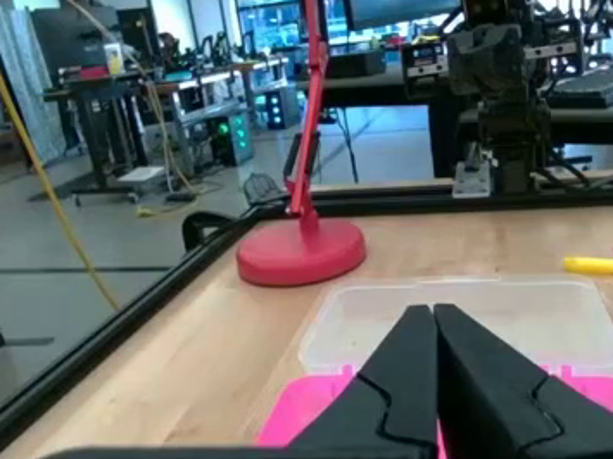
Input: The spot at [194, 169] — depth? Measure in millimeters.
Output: 5325 mm
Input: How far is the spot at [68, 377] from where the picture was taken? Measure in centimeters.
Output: 48.5 cm
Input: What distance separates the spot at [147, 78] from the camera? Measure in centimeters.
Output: 484.9 cm
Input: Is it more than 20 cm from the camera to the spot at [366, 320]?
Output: Yes
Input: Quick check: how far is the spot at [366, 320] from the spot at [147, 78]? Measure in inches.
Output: 187.1 in
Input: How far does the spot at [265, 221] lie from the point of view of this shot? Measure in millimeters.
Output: 831 mm
